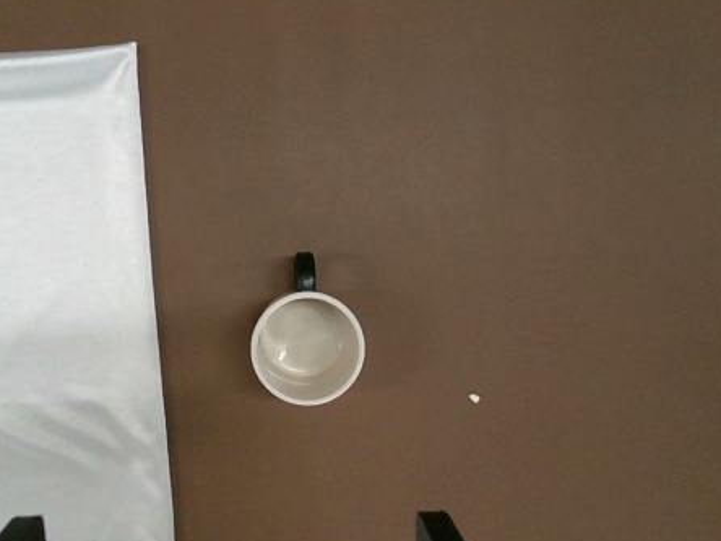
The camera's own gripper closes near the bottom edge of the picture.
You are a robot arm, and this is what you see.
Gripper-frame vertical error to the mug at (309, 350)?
45 millimeters down
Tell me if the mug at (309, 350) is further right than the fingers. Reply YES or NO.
YES
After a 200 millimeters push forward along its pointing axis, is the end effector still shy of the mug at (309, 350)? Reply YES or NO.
YES
